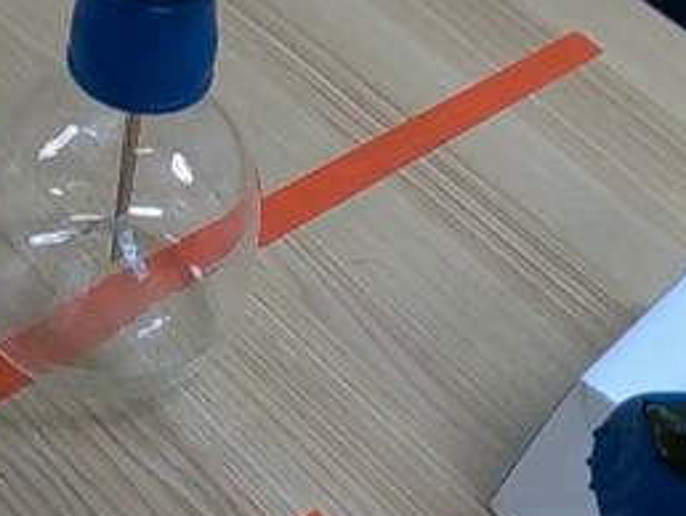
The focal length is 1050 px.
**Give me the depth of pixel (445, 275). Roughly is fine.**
Looking through the camera, pixel (445, 275) is about 43 centimetres away.

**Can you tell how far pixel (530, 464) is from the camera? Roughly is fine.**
The camera is separated from pixel (530, 464) by 34 centimetres.

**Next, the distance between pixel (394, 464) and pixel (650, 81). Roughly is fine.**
A straight line from pixel (394, 464) to pixel (650, 81) would be 29 centimetres long.

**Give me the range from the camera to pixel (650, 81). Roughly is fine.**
The scene depth at pixel (650, 81) is 56 centimetres.

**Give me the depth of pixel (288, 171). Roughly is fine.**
The camera sees pixel (288, 171) at a depth of 45 centimetres.

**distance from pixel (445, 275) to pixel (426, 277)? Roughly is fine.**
The estimated distance from pixel (426, 277) to pixel (445, 275) is 1 centimetre.

